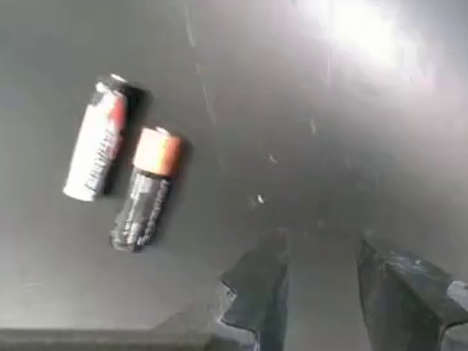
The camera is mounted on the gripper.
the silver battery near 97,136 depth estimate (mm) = 161
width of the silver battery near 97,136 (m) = 0.016
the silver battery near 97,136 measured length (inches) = 1.9
